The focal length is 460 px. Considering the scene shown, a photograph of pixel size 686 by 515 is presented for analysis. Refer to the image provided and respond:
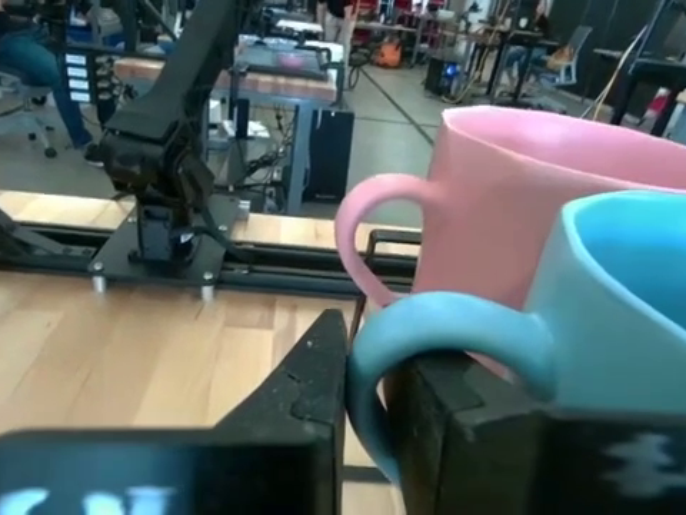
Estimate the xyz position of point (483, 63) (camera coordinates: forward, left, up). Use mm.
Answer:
(5311, -1558, 2160)

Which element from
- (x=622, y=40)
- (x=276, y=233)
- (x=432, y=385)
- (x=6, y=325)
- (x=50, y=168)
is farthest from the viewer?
(x=622, y=40)

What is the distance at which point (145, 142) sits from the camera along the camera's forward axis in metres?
0.389

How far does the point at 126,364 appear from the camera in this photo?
359 mm

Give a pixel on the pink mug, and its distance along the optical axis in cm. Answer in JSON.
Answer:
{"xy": [536, 188], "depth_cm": 13.4}

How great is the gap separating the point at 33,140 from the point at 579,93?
194.60 inches

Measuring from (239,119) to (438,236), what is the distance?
9.695 feet

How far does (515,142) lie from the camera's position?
0.186 m

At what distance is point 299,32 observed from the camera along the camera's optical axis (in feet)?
7.370

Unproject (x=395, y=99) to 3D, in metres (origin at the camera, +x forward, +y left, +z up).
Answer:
(5.179, -0.563, 1.735)

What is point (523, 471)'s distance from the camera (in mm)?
43

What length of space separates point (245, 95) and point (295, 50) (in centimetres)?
65.5

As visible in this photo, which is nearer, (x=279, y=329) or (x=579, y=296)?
(x=579, y=296)

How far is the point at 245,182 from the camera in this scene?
7.948 feet

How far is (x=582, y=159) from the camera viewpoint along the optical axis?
18.8 centimetres

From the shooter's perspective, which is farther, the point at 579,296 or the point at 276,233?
the point at 276,233

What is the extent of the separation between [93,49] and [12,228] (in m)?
1.431

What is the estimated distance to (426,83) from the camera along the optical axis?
5.724m
